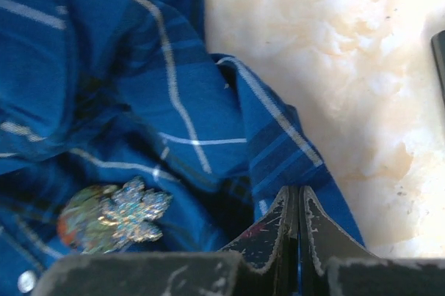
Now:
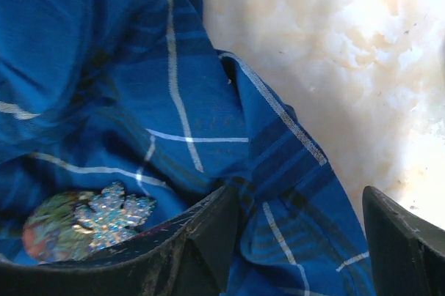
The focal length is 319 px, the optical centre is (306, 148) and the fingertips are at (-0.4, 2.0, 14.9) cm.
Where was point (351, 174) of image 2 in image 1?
[338, 160]
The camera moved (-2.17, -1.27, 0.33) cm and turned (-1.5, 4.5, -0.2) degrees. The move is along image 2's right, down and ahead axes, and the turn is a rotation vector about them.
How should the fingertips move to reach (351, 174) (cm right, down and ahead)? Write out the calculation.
In image 1: (338, 160)
Lens distortion: small
With the camera's turn undone = (338, 160) rotated by (1.5, -4.5, 0.2) degrees = (313, 152)
Disparity in x = 313 - 351 = -38 px
Pixels from centre = 313 - 306 = 7 px
Depth = (focal length · move right - pixels from centre · move ahead) / disparity = (319 · (-2.17) - 7 · 0.33) / (-38) = (-692.23 - 2.31) / (-38) = -694.54 / (-38) = 18.3 cm
Right of the camera = (x - centre x) · depth / focal length = (351 - 306) · 18.3 / 319 = 2.6 cm
Down from the camera = (y - centre y) · depth / focal length = (174 - 148) · 18.3 / 319 = 1.5 cm
Offset = (right, down, depth) - fingertips = (2.6, 1.5, 18.3) - (-0.4, 2.0, 14.9) = (3.0, -0.5, 3.4) cm
Between the fingers? no
